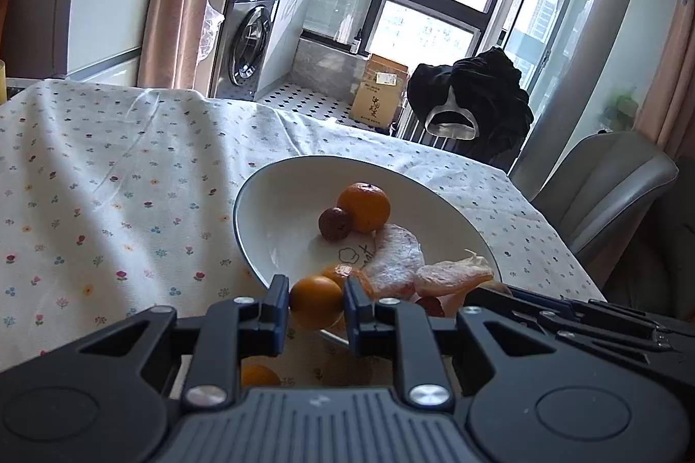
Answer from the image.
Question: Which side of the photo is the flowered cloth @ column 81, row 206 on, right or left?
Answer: left

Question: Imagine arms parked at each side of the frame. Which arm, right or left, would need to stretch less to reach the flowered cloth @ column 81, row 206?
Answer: left

